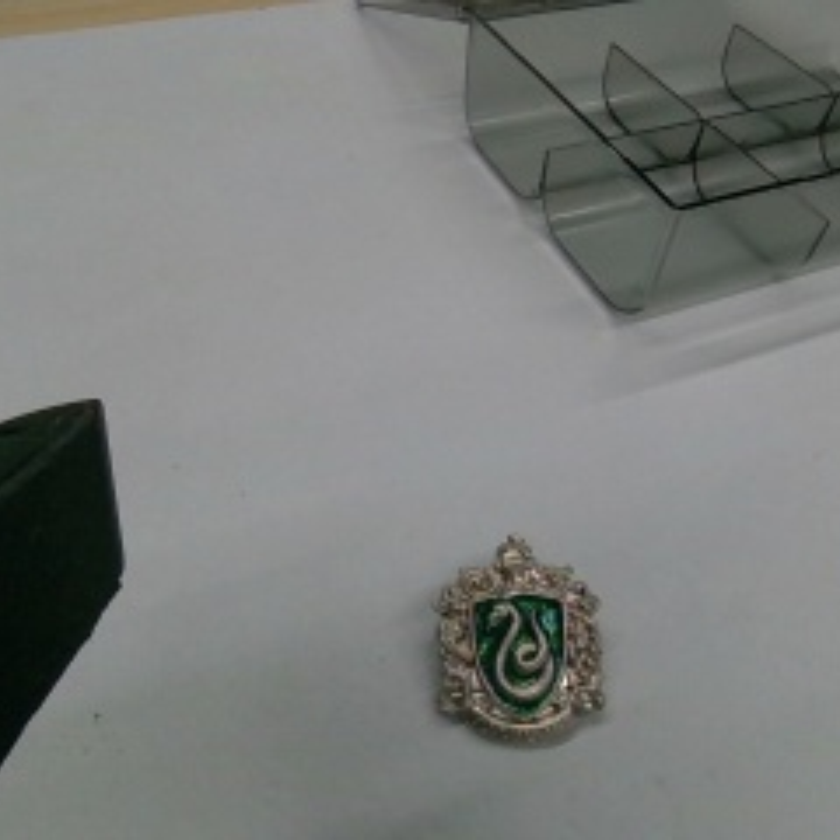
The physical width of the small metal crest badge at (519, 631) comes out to 3.2 centimetres.
